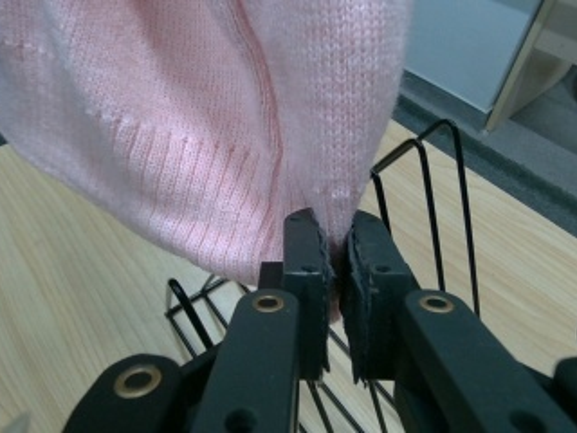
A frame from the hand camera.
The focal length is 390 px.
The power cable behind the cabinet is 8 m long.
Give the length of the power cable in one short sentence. The power cable is 8 m long.
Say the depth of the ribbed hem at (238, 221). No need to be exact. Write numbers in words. Fourteen centimetres
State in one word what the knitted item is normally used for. Clothing
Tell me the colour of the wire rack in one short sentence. The wire rack is black.
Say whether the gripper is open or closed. The gripper is closed, or nearly so, with fabric pinched between its jaws.
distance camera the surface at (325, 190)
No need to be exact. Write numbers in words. Ten centimetres
